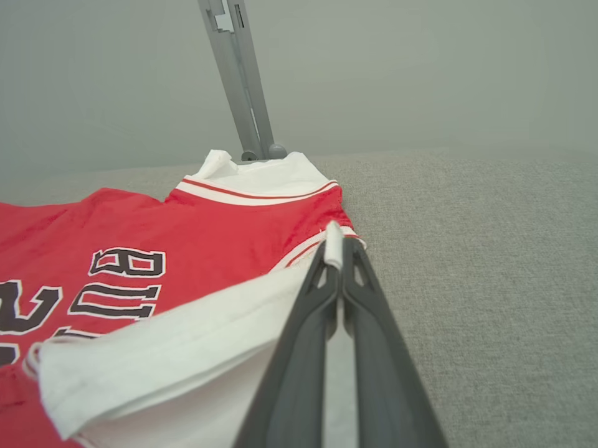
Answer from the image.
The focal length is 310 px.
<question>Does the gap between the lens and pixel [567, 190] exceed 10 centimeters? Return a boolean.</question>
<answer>True</answer>
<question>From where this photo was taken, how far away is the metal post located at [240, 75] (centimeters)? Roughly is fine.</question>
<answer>55 centimeters</answer>
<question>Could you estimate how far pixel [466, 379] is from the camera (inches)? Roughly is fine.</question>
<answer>6 inches</answer>
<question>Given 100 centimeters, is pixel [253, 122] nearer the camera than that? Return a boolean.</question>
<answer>True</answer>
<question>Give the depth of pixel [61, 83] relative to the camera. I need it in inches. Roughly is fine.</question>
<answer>23 inches</answer>
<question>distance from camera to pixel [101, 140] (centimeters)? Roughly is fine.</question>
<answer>66 centimeters</answer>
